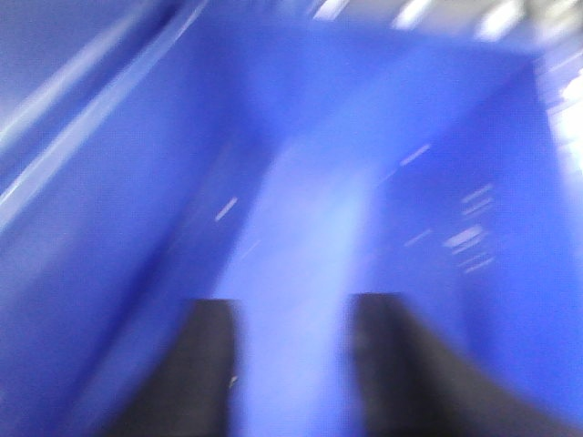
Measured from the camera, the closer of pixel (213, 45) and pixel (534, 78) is pixel (534, 78).
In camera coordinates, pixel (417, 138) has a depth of 19.6 inches.
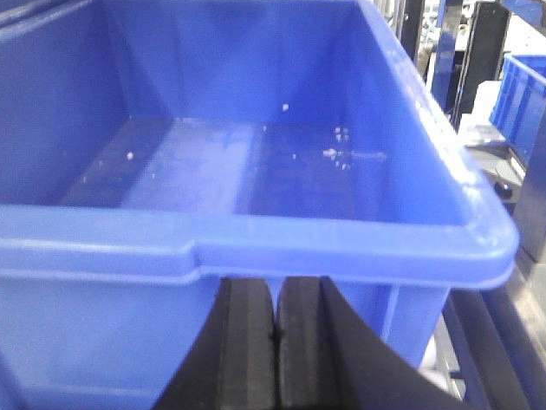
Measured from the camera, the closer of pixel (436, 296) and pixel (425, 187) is pixel (436, 296).
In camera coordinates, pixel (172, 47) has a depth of 22.3 inches.
